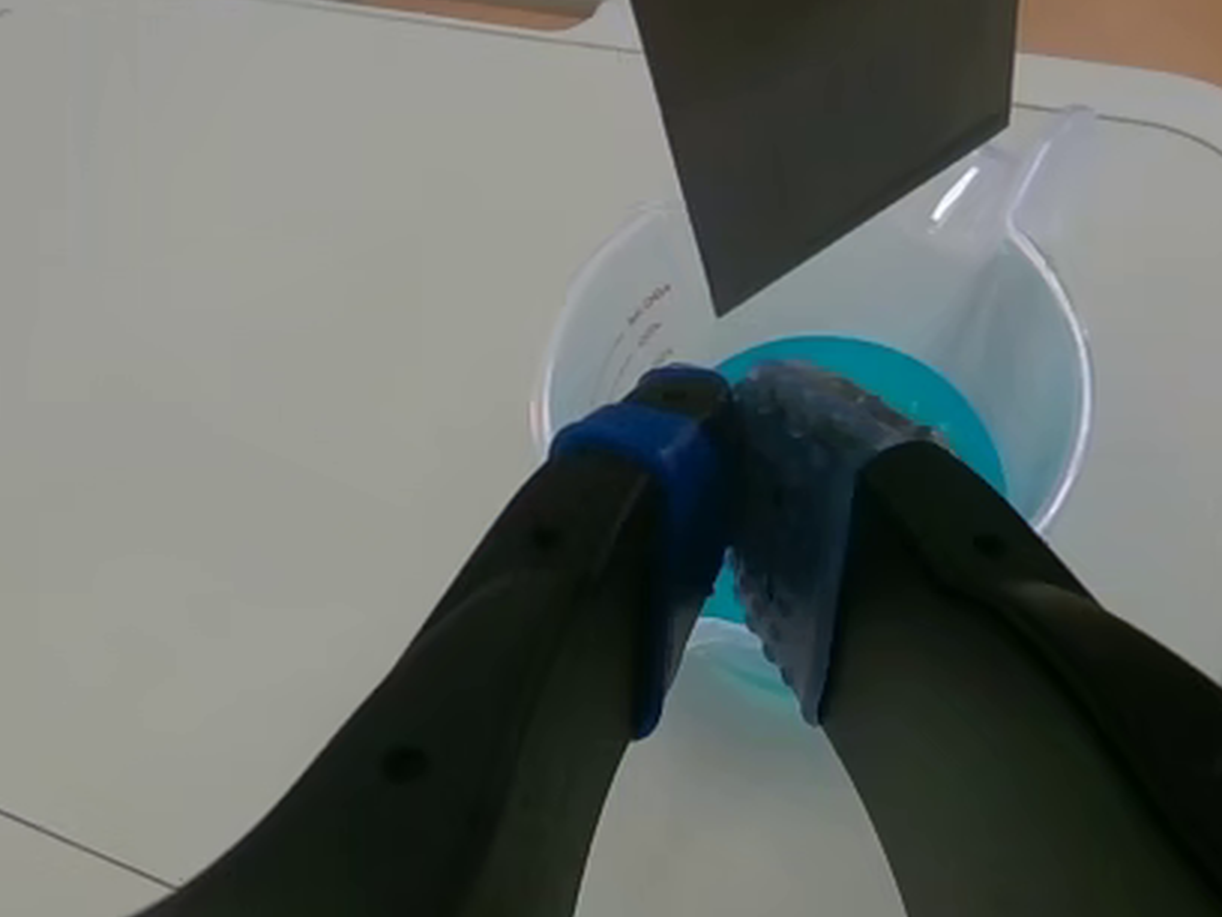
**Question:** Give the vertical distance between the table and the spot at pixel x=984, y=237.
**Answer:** 7.5 cm

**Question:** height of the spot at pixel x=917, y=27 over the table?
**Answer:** 16.0 cm

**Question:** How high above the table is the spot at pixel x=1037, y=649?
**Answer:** 19.3 cm

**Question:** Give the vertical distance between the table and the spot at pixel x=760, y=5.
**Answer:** 16.6 cm

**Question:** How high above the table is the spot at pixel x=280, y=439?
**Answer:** 0.0 cm

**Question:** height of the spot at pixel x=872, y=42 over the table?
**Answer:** 15.9 cm

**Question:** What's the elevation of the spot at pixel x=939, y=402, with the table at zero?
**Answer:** 3.1 cm

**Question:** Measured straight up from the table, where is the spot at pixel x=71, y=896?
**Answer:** 0.0 cm

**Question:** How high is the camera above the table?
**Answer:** 27.3 cm

